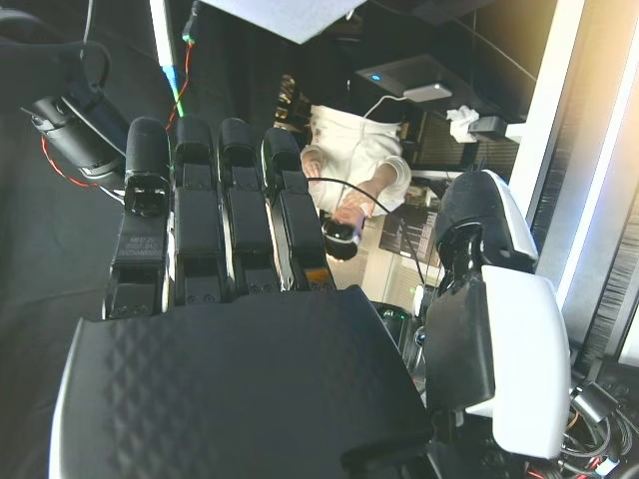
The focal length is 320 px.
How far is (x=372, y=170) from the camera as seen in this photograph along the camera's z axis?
1.312m

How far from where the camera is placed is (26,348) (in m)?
0.651

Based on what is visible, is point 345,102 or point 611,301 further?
point 345,102

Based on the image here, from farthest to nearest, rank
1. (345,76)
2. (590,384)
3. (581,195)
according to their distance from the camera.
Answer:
(345,76) > (581,195) > (590,384)

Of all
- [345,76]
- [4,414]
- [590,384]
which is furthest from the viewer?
[345,76]

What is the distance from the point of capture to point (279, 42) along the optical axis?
82.7cm

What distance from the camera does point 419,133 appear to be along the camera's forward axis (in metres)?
1.616

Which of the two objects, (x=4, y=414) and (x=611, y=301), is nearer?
(x=611, y=301)

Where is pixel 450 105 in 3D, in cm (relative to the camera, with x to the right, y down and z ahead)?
(37.1, -44.6, 91.3)

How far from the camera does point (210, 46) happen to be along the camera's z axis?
2.299ft

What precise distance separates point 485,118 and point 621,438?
3.085 ft

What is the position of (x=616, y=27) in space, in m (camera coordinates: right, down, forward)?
(0.329, -0.260, 0.330)

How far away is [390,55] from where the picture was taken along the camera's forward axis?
0.747m

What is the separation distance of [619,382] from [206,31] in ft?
3.032

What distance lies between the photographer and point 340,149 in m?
1.280

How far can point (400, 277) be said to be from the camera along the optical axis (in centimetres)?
209.8

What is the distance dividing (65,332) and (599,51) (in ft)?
3.466

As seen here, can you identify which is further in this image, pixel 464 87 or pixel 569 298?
pixel 464 87

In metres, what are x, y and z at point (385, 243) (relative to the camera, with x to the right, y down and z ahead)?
(0.427, -0.102, 2.179)

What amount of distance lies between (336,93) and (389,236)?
1.161 metres

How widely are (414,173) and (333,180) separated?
568 millimetres

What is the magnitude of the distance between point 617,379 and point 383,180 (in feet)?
3.454

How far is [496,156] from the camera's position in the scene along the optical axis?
1.331 metres
